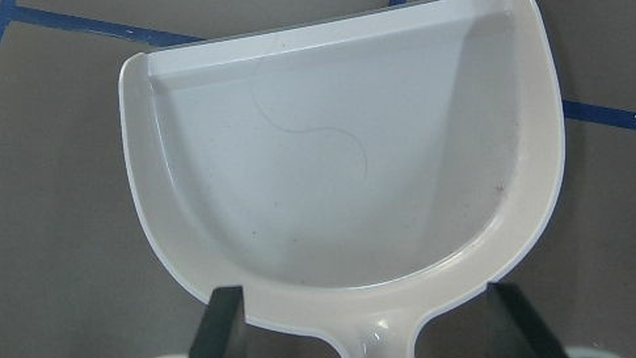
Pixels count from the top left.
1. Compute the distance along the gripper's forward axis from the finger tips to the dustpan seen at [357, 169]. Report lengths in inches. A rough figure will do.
around 7 inches
